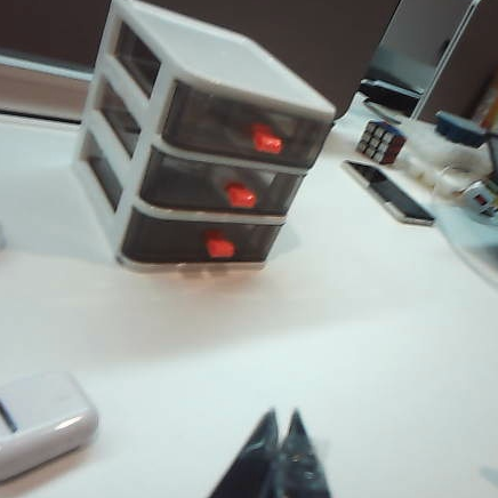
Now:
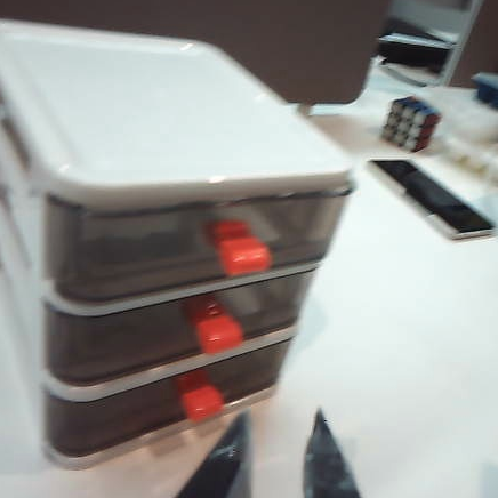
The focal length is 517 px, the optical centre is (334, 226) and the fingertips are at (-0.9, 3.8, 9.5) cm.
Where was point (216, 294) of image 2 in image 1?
[244, 173]
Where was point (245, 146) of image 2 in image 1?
[275, 87]
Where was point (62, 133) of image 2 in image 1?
[179, 53]
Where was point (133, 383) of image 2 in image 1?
[186, 217]
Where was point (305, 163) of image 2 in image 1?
[310, 103]
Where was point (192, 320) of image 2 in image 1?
[226, 187]
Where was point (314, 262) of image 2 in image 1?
[304, 169]
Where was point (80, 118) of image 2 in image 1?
[186, 50]
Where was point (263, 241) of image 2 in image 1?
[280, 137]
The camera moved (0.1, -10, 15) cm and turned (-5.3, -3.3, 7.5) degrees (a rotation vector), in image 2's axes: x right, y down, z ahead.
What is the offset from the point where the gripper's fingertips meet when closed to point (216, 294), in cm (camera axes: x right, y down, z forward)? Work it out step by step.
Same point in image 1: (244, 173)
Lens distortion: small
With the camera's turn undone = (244, 173) rotated by (5.3, 3.3, -7.5) degrees = (264, 135)
Parallax in y = 135 - 294 = -159 px
Pixels from centre = 135 - 226 = -91 px
Depth = (focal length × move down - pixels from centre × move ahead) / parallax = (517 × (-10) - (-91) × 15) / (-159) = (-5170 - (-1365)) / (-159) = -3805 / (-159) = 23.9 cm
Right of the camera = (x - centre x) × depth / focal length = (216 - 334) × 23.9 / 517 = -5.5 cm
Down from the camera = (y - centre y) × depth / focal length = (294 - 226) × 23.9 / 517 = 3.1 cm
Offset = (right, down, depth) - fingertips = (-5.5, 3.1, 23.9) - (-0.9, 3.8, 9.5) = (-4.6, -0.7, 14.4) cm
If I closed now, would that point be between the fingertips? no
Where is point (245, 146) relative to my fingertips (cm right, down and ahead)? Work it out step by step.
Same point in image 1: (275, 87)
Lens distortion: small
With the camera's turn undone = (275, 87) rotated by (5.3, 3.3, -7.5) degrees = (282, 43)
Parallax in y = 43 - 146 = -103 px
Pixels from centre = 43 - 226 = -183 px
Depth = (focal length × move down - pixels from centre × move ahead) / parallax = (517 × (-10) - (-183) × 15) / (-103) = (-5170 - (-2745)) / (-103) = -2425 / (-103) = 23.5 cm
Right of the camera = (x - centre x) × depth / focal length = (245 - 334) × 23.5 / 517 = -4.0 cm
Down from the camera = (y - centre y) × depth / focal length = (146 - 226) × 23.5 / 517 = -3.6 cm
Offset = (right, down, depth) - fingertips = (-4.0, -3.6, 23.5) - (-0.9, 3.8, 9.5) = (-3.1, -7.4, 14.0) cm
If I closed now, would that point be between the fingertips? no
